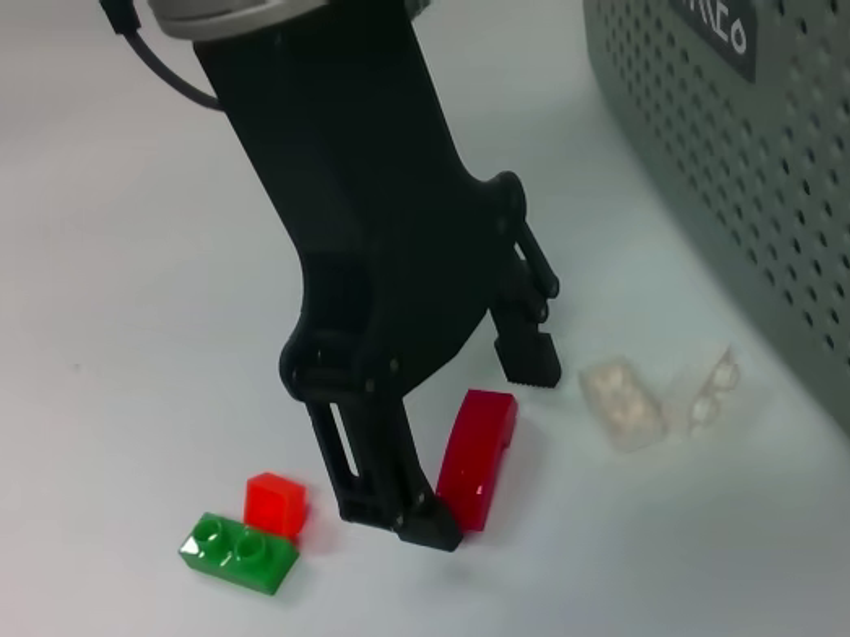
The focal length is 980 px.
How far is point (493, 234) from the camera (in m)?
0.25
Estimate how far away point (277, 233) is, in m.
0.40
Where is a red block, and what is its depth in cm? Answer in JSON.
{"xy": [477, 459], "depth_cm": 30.0}
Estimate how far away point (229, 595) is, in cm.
29.8
